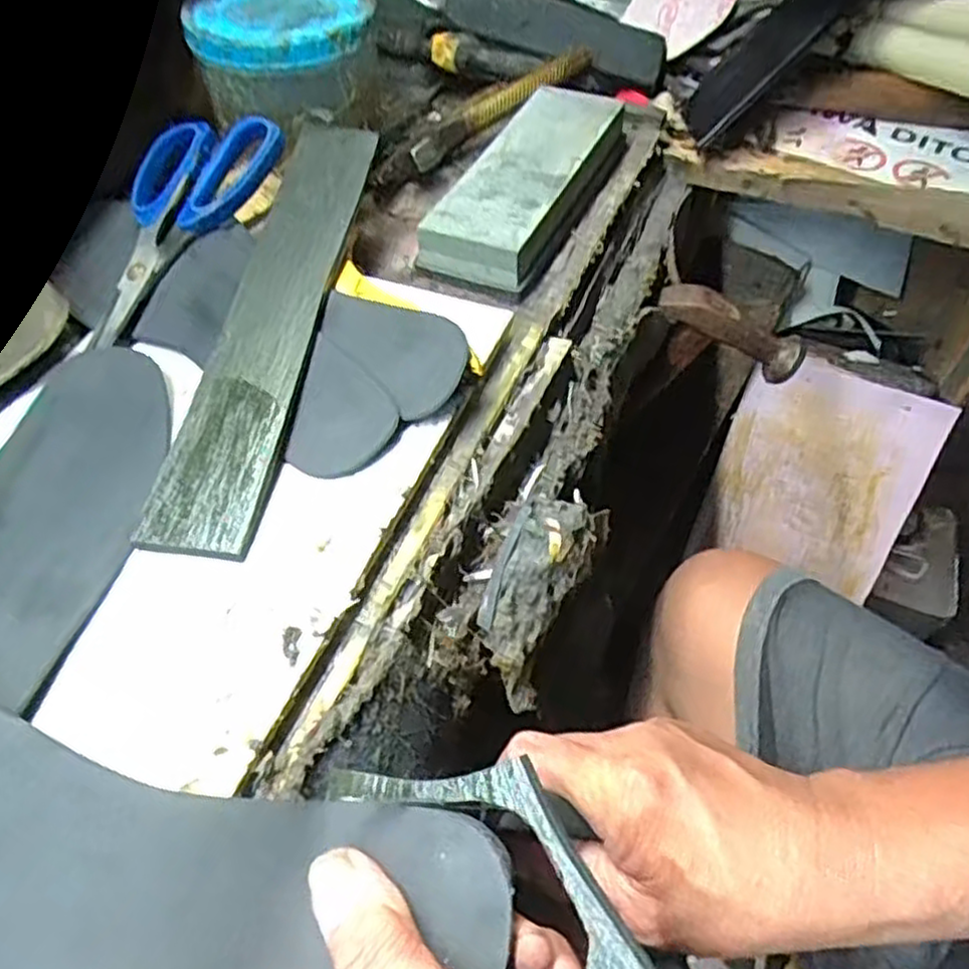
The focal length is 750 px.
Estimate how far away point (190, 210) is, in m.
0.390
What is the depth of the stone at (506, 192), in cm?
45.6
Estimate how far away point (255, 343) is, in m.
0.359
